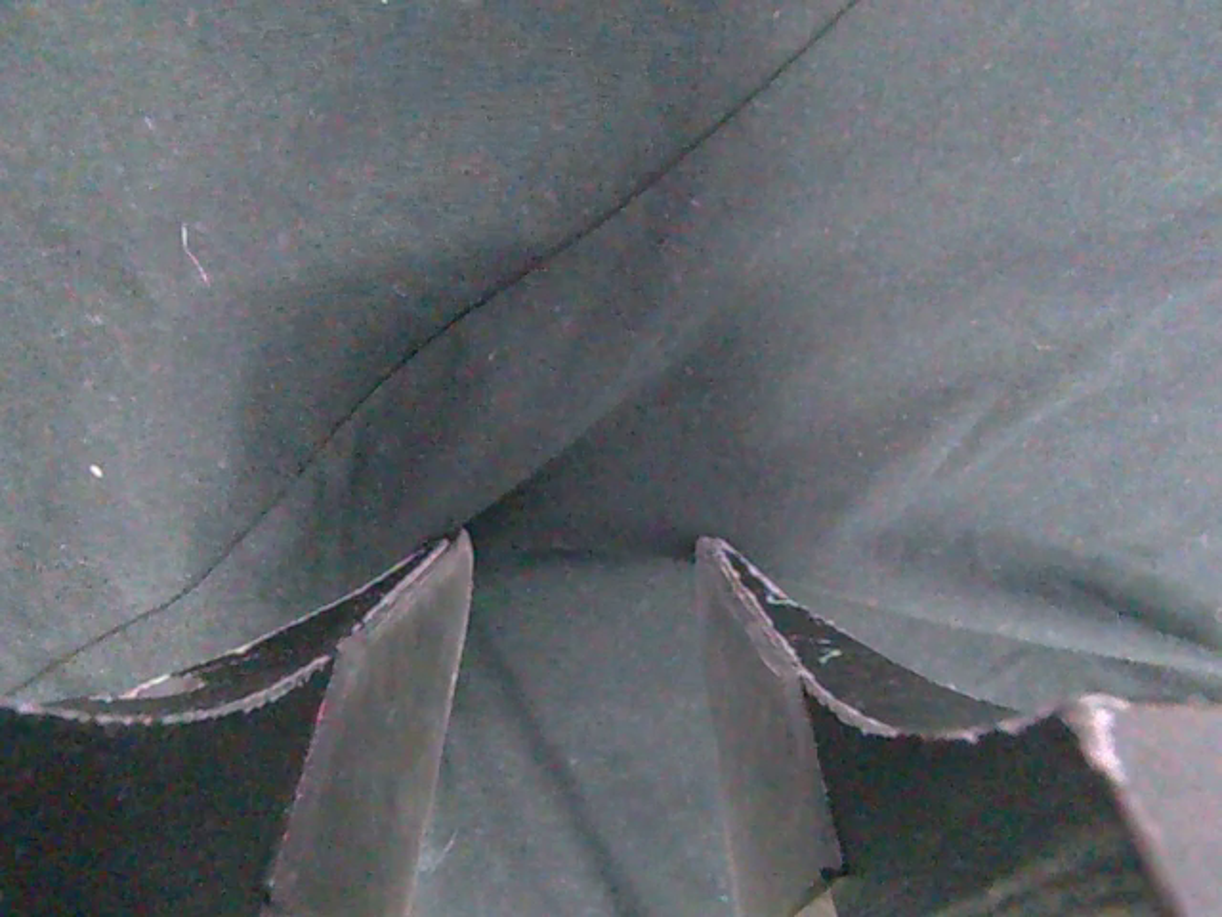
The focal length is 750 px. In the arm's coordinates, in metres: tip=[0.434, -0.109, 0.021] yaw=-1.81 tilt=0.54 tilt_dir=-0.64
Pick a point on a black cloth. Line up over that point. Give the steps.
Black cloth: pixel (829, 287)
Going straight down, the gripper lands at: (571, 533)
Offset right in the image ≈ 0.052 m
Offset up in the image ≈ 0.050 m
Image right, in the arm's axes = (cos(yaw), sin(yaw)) = (cos(-1.81), sin(-1.81)) = (-0.237, -0.972)
Image up, in the arm's axes = (-sin(yaw), cos(yaw)) = (0.972, -0.237)
Move = offset right · image right + offset up · image up = 0.052 · (-0.237, -0.972) + 0.050 · (0.972, -0.237) = (0.036, -0.062) m
Goal = tip + move = (0.434, -0.109) + (0.036, -0.062) = (0.470, -0.171) m
Length of the move = √(0.036² + (-0.062)²) = 0.072 m
Lined up before moving (within 0.02 m)? 0.072 ≥ 0.02, so no
